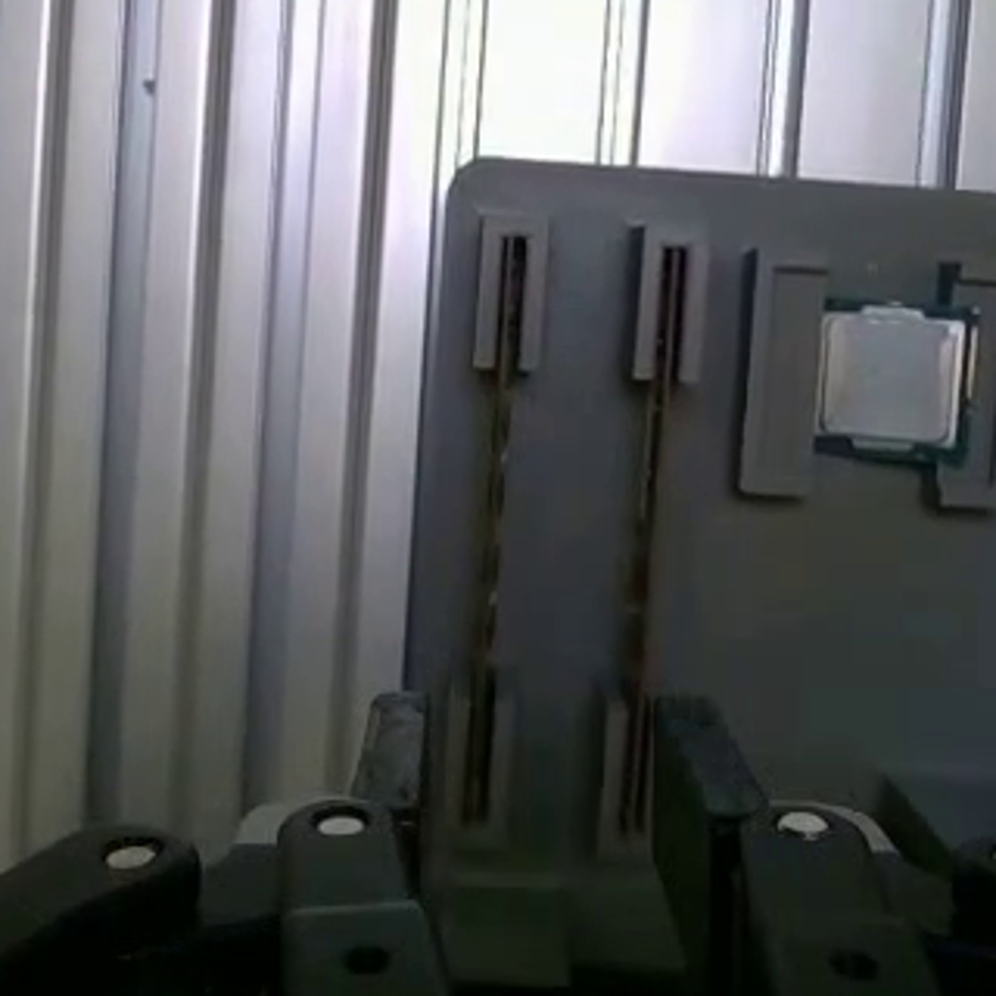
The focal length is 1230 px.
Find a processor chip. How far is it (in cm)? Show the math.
Location: (894, 362)
Edge pixels: (889, 455), (899, 306)
Span in the image = √((899 - 889)² + (455 - 306)²) = 149 px
Actual span ≈ 3.5 cm
Depth = focal length · actual span / span in the image = 1230 · 3.5 / 149 = 28.9 cm
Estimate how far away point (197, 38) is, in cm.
30.1
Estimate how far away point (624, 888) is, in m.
0.302
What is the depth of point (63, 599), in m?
0.305
